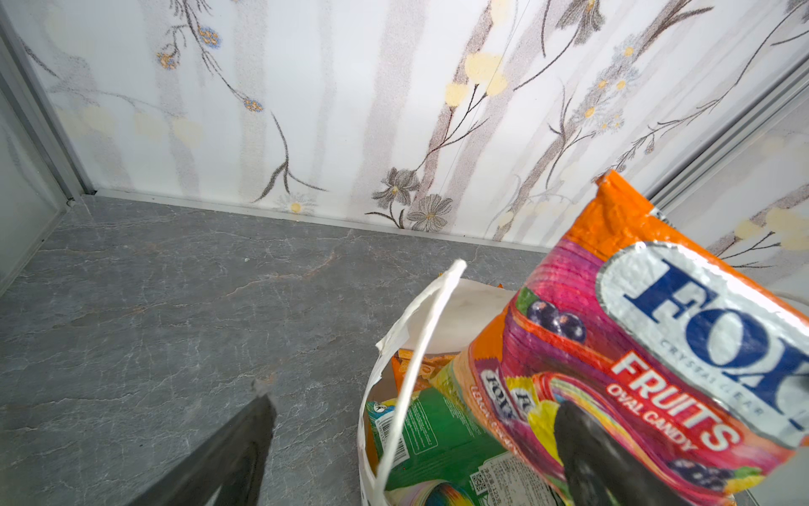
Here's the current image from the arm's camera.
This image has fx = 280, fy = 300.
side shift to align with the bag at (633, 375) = 8.8 cm right.
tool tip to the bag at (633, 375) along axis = 1.6 cm.
